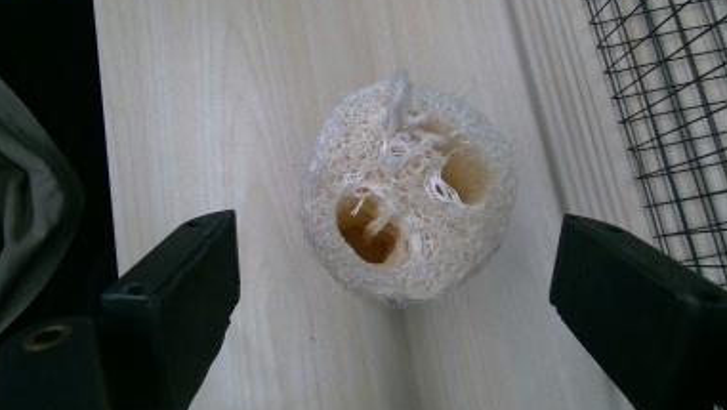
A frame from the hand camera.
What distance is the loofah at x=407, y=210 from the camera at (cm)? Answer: I'd estimate 11.5 cm.
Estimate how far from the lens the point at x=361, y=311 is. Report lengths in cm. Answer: 18.7 cm.
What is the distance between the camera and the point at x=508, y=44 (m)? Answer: I'd say 0.205 m.
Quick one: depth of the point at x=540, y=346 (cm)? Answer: It's 18.3 cm away.
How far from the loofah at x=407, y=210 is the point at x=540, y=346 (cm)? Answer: Estimated: 11.2 cm.
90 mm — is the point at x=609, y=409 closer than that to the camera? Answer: no
